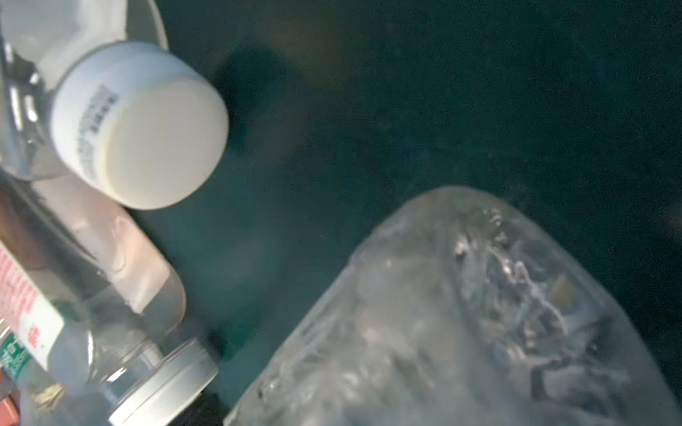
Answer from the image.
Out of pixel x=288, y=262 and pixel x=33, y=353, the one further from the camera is pixel x=33, y=353.
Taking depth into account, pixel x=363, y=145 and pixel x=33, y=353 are 159 millimetres apart.
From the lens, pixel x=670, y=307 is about 70 millimetres away.
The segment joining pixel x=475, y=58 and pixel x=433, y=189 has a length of 31 millimetres.
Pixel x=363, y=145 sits 98 millimetres from the camera.
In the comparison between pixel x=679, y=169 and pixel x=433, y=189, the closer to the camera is pixel x=679, y=169.
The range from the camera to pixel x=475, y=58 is 75 millimetres.
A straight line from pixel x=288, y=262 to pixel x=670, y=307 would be 108 millimetres long.
